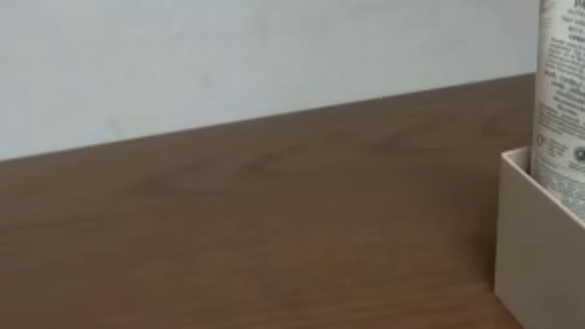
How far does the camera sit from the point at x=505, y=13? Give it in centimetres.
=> Its depth is about 61.5 centimetres.
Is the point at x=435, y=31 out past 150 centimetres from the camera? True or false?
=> false
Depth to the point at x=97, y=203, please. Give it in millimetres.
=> Estimated at 520 millimetres.
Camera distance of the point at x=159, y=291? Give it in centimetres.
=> Depth: 41.2 centimetres.
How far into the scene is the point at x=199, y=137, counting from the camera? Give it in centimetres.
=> It's 60.3 centimetres away.
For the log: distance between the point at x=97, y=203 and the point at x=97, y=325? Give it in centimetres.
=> Around 14.9 centimetres, point to point.
